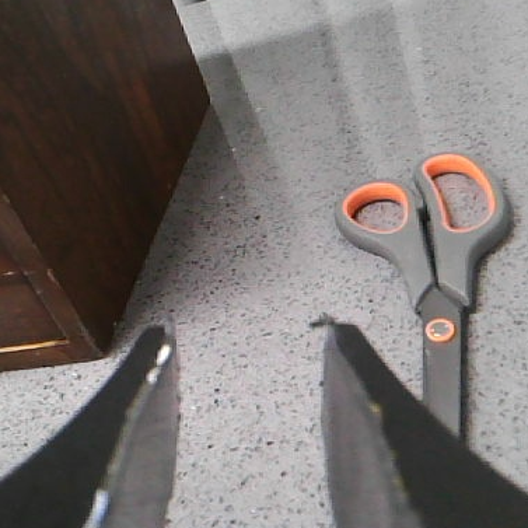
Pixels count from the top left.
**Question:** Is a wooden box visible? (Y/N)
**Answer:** Y.

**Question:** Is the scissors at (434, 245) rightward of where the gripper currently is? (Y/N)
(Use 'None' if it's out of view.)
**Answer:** Y.

